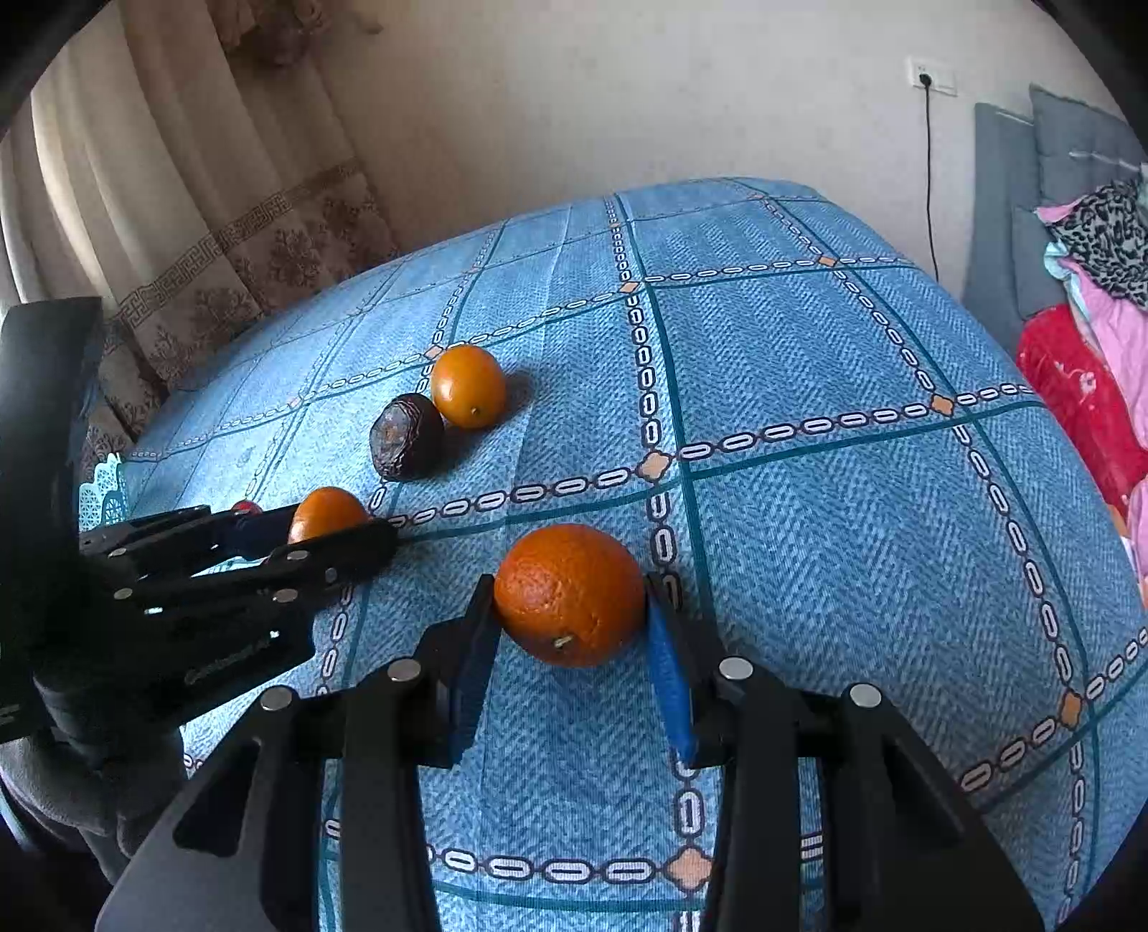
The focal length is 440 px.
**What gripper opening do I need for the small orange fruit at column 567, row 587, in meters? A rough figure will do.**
Probably around 0.04m.

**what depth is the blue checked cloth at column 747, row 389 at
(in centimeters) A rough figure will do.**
16cm from the camera.

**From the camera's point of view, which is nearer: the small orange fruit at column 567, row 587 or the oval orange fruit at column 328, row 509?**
The small orange fruit is the nearer one.

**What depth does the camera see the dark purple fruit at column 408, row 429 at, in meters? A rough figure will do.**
Maybe 0.18m.

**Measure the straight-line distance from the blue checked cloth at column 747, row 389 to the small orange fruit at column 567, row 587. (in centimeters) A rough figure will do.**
Estimated: 11cm.

